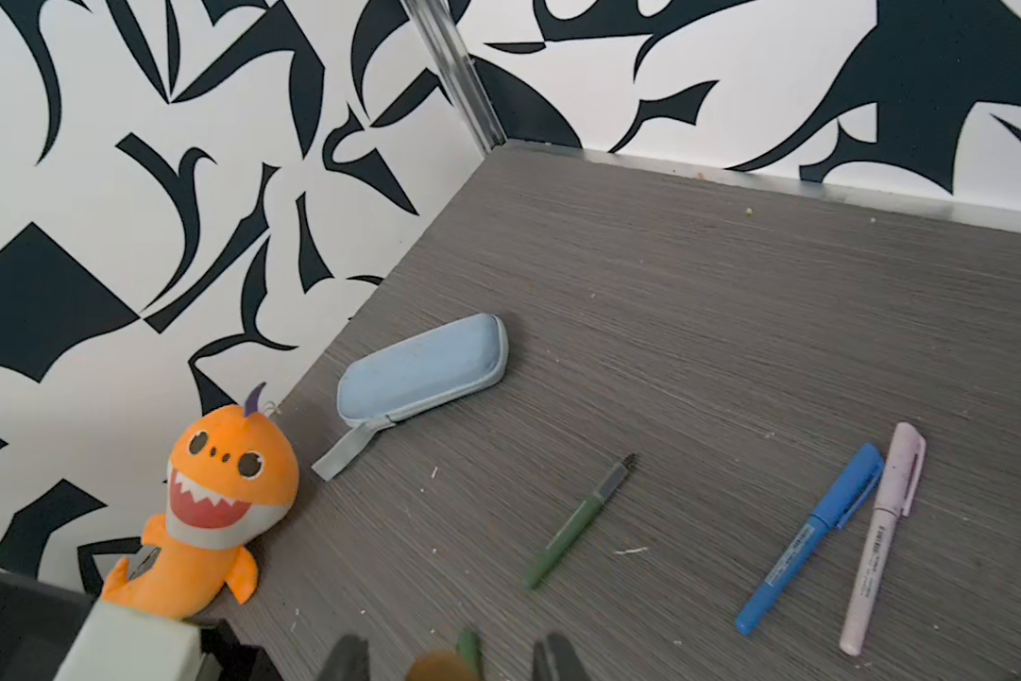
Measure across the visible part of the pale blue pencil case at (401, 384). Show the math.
Real size ~ 7.5 cm
Edges: (381, 349), (418, 413)
Size in pixels = sqrt((418 - 381)**2 + (413 - 349)**2) = 74 px
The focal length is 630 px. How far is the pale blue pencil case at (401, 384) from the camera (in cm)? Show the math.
Distance = focal length * real size / size in pixels = 630 * 7.5 / 74 = 63.9 cm
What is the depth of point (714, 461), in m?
0.46
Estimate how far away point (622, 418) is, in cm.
51.5
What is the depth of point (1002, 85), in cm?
43.3
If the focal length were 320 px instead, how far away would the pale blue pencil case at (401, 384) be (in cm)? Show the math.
Distance = focal length * real size / size in pixels = 320 * 7.5 / 74 = 32.4 cm
